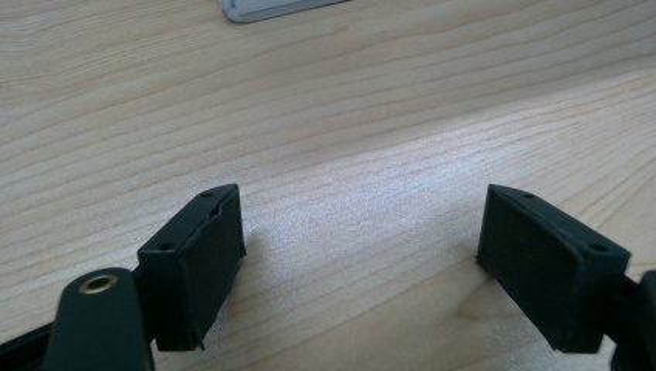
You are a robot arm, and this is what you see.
Find the distance between the spot at [200, 17] and the camera. Give it in mm. -> 161mm
Which one is more in the foreground, the spot at [548, 33] or the spot at [157, 305]? -> the spot at [157, 305]
If you measured from the camera, would the spot at [573, 39] or the spot at [596, 309] be closer? -> the spot at [596, 309]
What's the depth of the spot at [399, 93] in this frame? Give it in mm. -> 137mm
How far is the spot at [577, 272] from me, looking through this camera? Give it in mm. -> 60mm
